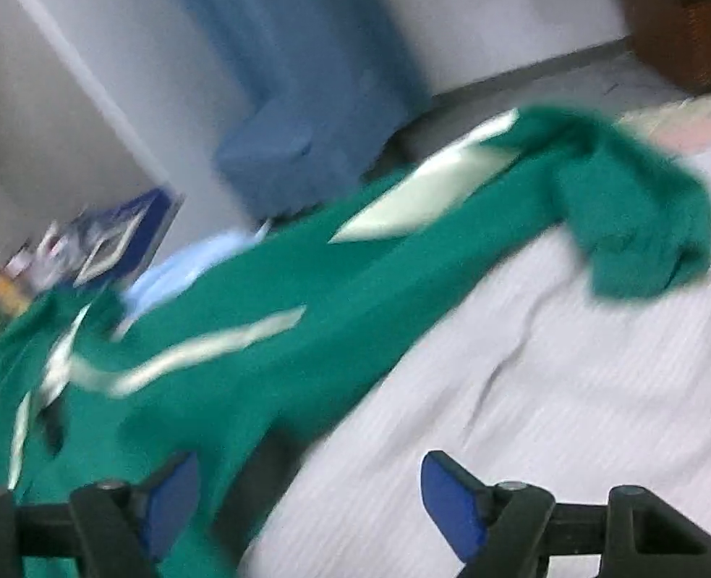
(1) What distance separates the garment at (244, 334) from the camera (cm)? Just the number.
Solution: 43.5
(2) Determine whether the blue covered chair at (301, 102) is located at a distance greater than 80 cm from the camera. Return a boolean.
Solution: true
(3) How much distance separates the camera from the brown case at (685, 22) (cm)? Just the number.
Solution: 127.1
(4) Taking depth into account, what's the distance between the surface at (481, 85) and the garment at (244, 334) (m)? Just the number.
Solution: 1.923
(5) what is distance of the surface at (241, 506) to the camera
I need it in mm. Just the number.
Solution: 301
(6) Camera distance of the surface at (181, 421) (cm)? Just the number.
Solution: 37.0
